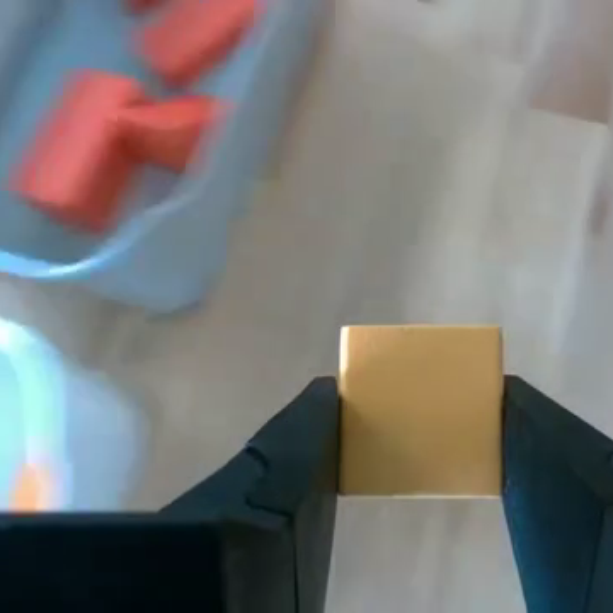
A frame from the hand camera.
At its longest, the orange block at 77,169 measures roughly 6.3 cm.
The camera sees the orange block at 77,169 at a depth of 21.3 cm.
